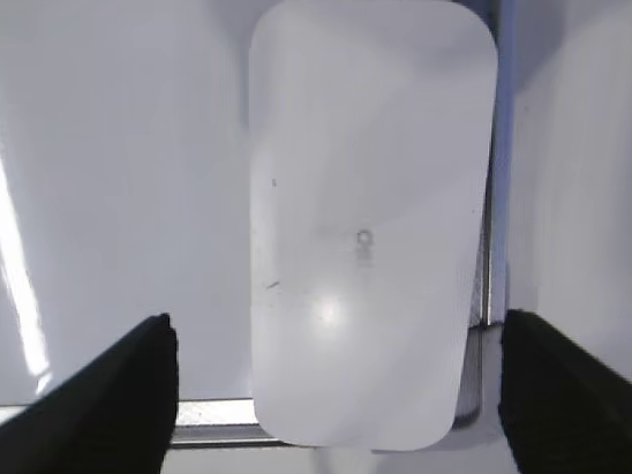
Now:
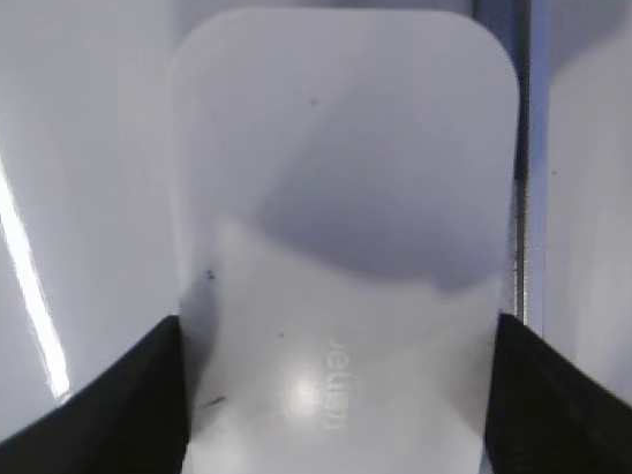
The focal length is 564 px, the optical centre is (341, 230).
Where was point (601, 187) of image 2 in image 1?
[566, 132]
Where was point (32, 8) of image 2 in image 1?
out of view
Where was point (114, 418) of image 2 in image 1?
on the gripper
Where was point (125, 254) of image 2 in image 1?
[125, 172]
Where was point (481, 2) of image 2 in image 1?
out of view
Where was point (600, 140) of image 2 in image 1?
[566, 87]
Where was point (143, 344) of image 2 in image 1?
on the gripper
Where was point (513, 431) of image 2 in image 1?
on the gripper
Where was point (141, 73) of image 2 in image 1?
out of view
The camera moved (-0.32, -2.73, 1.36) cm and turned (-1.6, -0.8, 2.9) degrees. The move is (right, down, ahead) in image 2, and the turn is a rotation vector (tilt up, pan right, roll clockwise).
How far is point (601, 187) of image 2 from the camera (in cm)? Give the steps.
In image 1: (566, 132)
Lens distortion: small
With the camera's turn undone = (566, 132) rotated by (1.6, 0.8, -2.9) degrees = (571, 103)
Disparity in y = 103 - 187 = -84 px
Pixels from centre = 103 - 230 = -127 px
Depth = (focal length * move down - pixels from centre * move ahead) / disparity = (564 * (-2.73) - (-127) * 1.36) / (-84) = (-1539.72 - (-172.72)) / (-84) = -1367 / (-84) = 16.3 cm
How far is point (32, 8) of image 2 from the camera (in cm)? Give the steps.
In image 1: out of view, so can't triangulate
Depth ~ 14.5 cm
